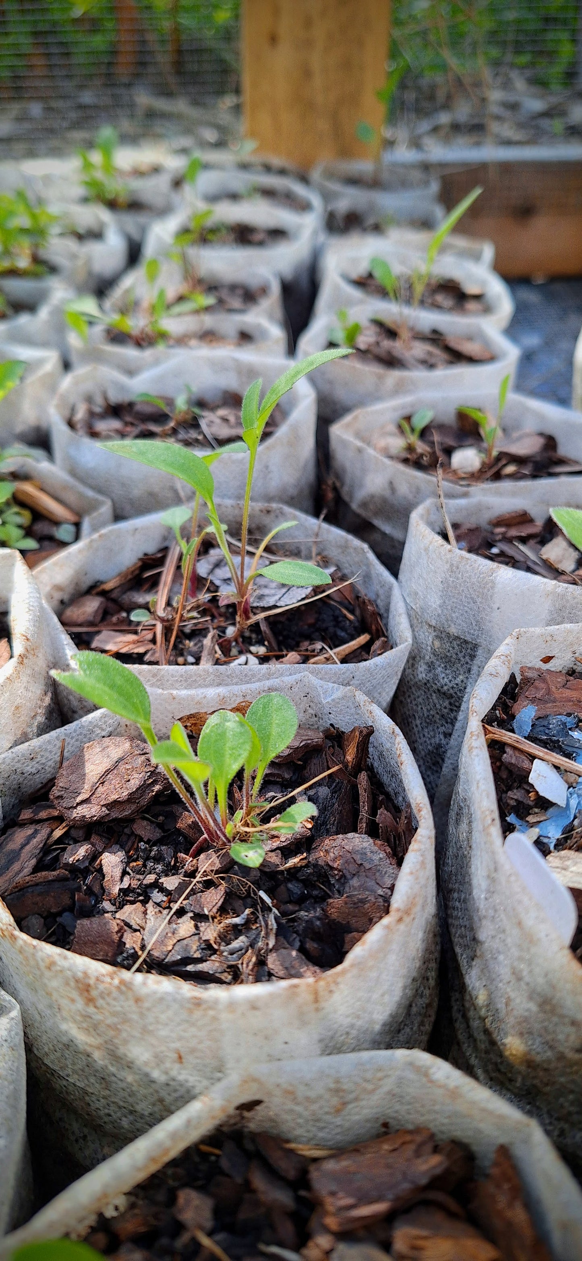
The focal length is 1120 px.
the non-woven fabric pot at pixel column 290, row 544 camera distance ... 49 centimeters
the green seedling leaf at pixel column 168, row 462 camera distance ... 39 centimeters
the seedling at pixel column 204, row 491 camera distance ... 40 centimeters
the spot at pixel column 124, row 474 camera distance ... 52 centimeters
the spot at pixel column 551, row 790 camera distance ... 36 centimeters
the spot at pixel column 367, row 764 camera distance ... 40 centimeters
